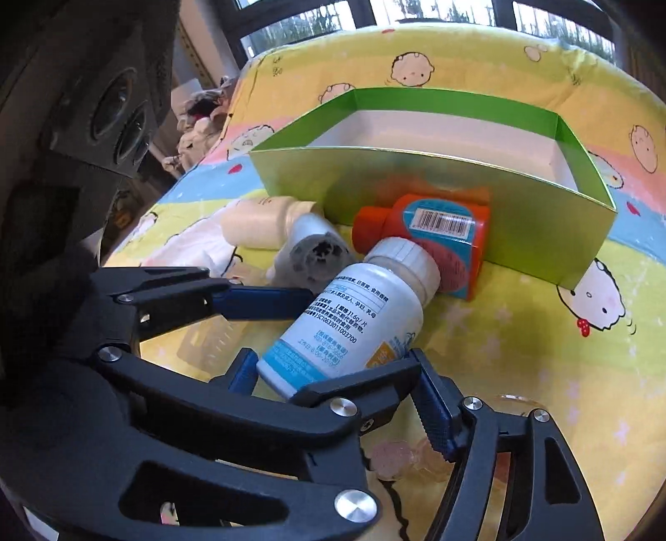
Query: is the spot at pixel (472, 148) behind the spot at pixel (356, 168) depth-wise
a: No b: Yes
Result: b
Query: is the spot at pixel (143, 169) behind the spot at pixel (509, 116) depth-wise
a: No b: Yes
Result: b
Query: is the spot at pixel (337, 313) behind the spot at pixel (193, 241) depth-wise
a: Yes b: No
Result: b
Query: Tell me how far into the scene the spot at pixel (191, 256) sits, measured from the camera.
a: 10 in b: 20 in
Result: a
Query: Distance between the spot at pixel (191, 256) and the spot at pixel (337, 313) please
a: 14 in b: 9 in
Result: b
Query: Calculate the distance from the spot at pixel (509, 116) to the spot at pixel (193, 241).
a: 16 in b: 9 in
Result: a
